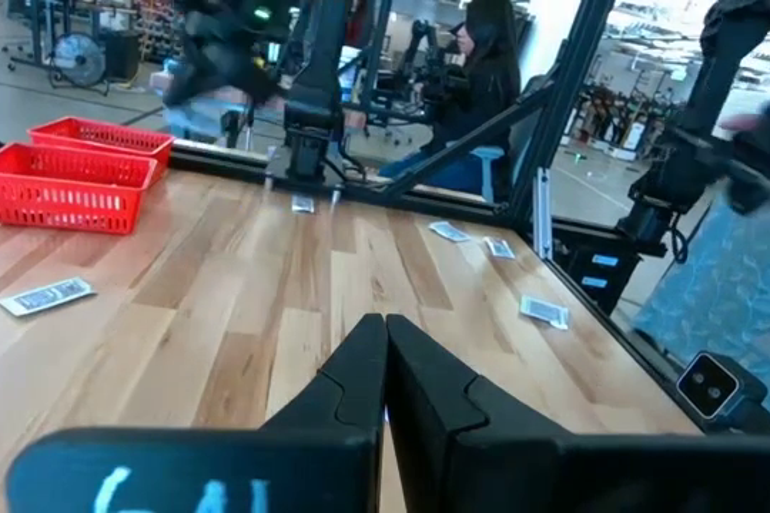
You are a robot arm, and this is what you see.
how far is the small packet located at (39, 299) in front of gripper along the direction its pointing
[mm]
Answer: 238
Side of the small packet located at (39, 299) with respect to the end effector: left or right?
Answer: left
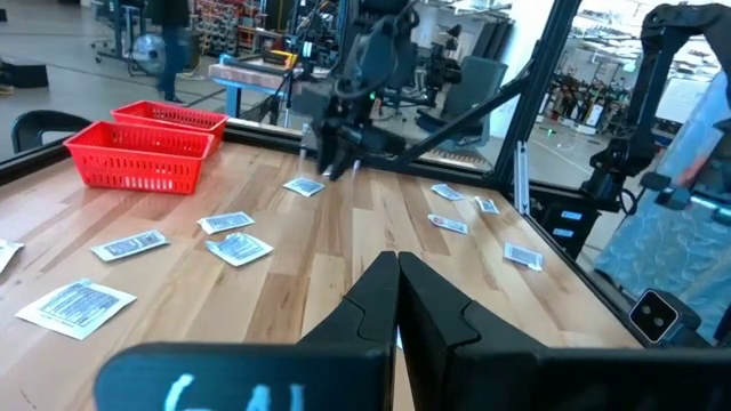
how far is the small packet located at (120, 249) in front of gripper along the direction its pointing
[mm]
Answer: 233
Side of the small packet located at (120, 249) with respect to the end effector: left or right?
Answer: left
